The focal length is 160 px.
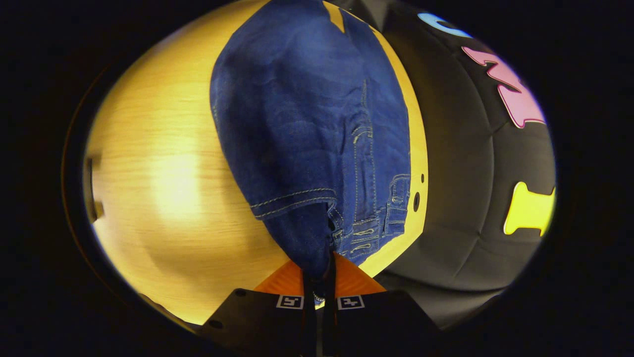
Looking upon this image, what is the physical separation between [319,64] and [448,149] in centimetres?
47.2

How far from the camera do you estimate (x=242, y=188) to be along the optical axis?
0.326 ft

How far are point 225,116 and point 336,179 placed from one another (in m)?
0.111

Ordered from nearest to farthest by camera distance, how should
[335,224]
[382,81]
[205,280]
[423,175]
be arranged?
[205,280]
[335,224]
[382,81]
[423,175]

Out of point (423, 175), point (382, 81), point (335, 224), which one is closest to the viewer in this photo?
point (335, 224)

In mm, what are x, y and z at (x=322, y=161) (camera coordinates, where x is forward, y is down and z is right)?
(129, -19, 4)

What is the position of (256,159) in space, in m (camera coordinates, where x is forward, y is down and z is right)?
(0.100, -0.018, -0.042)

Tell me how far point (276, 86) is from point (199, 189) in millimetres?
107

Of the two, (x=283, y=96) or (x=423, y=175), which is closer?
(x=283, y=96)

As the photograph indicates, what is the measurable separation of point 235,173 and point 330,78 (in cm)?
14.7

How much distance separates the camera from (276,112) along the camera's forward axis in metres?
0.106

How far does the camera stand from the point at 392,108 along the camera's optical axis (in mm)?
240

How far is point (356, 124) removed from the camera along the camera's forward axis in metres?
0.162

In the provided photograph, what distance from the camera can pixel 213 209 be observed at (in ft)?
0.301

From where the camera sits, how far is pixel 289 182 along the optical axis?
11.0 centimetres

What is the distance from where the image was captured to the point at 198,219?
8.4cm

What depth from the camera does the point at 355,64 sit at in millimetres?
165

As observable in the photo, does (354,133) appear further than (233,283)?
Yes

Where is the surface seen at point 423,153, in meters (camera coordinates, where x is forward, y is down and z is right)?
(0.391, -0.098, 0.316)

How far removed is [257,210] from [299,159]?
5.1 centimetres

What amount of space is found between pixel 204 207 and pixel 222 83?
0.102 metres

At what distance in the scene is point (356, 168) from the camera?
16.4 centimetres

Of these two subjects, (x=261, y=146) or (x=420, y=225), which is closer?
(x=261, y=146)
